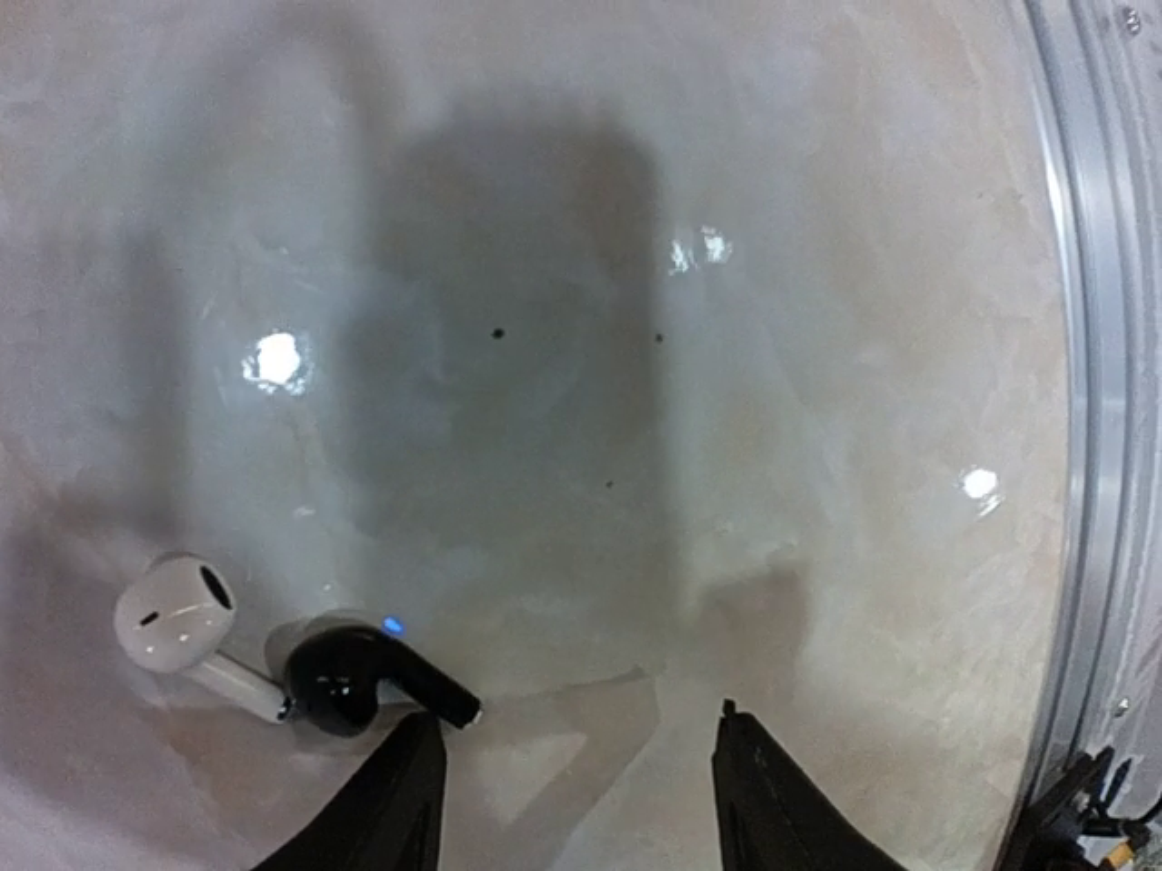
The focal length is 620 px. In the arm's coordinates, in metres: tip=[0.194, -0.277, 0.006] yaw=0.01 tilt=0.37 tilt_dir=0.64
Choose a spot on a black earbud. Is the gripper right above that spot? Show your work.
Black earbud: pixel (333, 675)
Spot straight below the gripper: (562, 714)
Gap right in the image ~ -0.037 m
Gap up in the image ~ 0.016 m
Image right, in the arm's axes = (cos(yaw), sin(yaw)) = (cos(0.01), sin(0.01)) = (1.000, 0.010)
Image up, in the arm's axes = (-sin(yaw), cos(yaw)) = (-0.010, 1.000)
Move = gap right * image right + gap up * image up = -0.037 * (1.000, 0.010) + 0.016 * (-0.010, 1.000) = (-0.037, 0.016) m
New position = tip + move = (0.194, -0.277) + (-0.037, 0.016) = (0.157, -0.261) m
Length of the move = sqrt((-0.037)**2 + 0.016**2) = 0.040 m
Lined up (within 0.02 m)? 0.040 >= 0.02, so no
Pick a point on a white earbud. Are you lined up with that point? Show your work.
White earbud: pixel (175, 616)
Spot straight below the gripper: (562, 714)
Gap right in the image ~ -0.062 m
Gap up in the image ~ 0.026 m
Image right, in the arm's axes = (cos(yaw), sin(yaw)) = (cos(0.01), sin(0.01)) = (1.000, 0.010)
Image up, in the arm's axes = (-sin(yaw), cos(yaw)) = (-0.010, 1.000)
Move = gap right * image right + gap up * image up = -0.062 * (1.000, 0.010) + 0.026 * (-0.010, 1.000) = (-0.062, 0.025) m
New position = tip + move = (0.194, -0.277) + (-0.062, 0.025) = (0.132, -0.252) m
Length of the move = sqrt((-0.062)**2 + 0.025**2) = 0.067 m
Lined up (within 0.02 m)? 0.067 >= 0.02, so no
